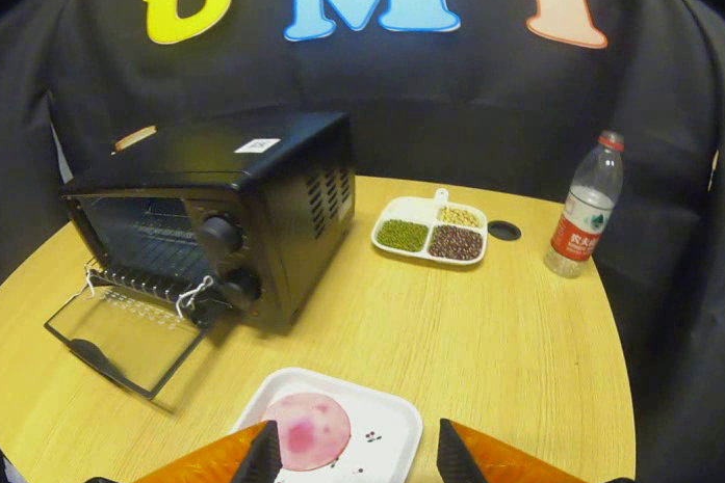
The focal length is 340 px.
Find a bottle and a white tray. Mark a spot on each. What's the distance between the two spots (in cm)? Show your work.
Bottle: at (595, 184), depth ≈ 30.2 cm
White tray: at (411, 208), depth ≈ 49.8 cm
Difference in the image plane ≈ 19.6 cm
Depth difference = 49.8 − 30.2 = 19.6 cm
Total distance = √(difference in the image plane² + depth difference²) = √(19.6² + 19.6²) = 27.7 cm
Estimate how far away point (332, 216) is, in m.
0.38
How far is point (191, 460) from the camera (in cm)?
9.2
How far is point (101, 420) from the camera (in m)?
0.24
